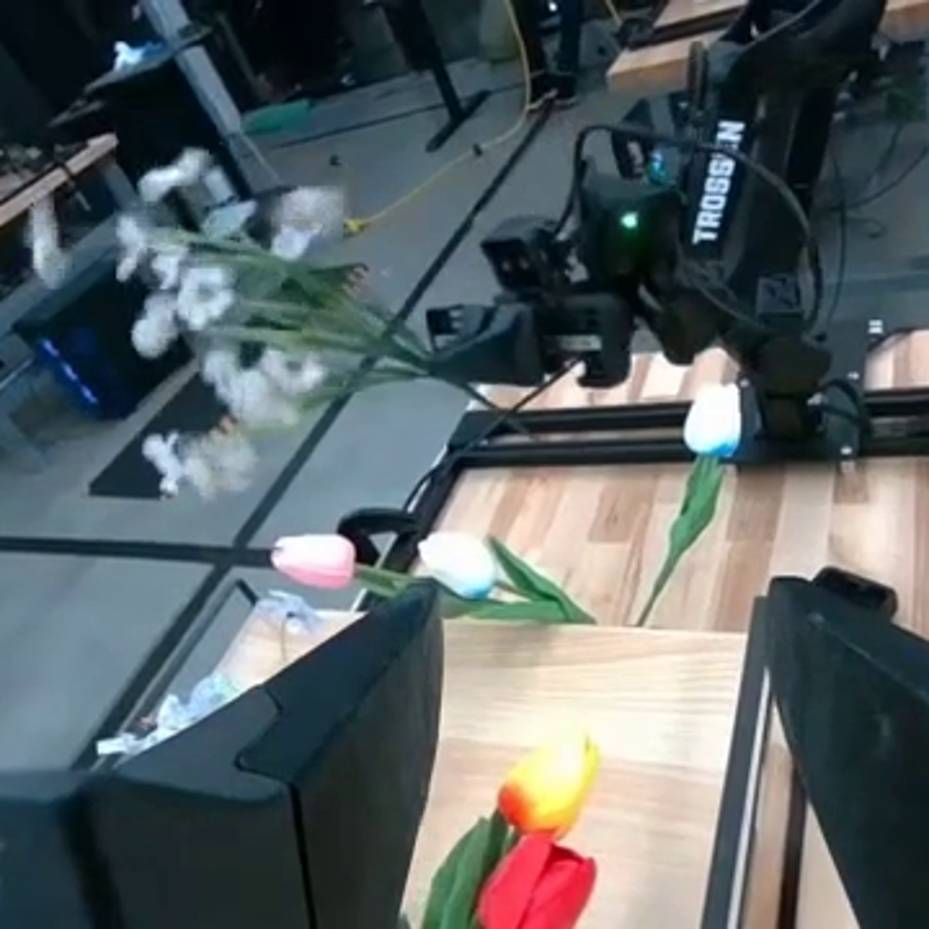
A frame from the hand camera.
From the camera's viewpoint, on which side of the leaf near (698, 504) is the bloom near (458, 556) located: left or right?
Answer: left
If a line-scan sensor read this frame column by column starting from the right edge, which would it capture first, the bloom or the leaf?
Answer: the leaf
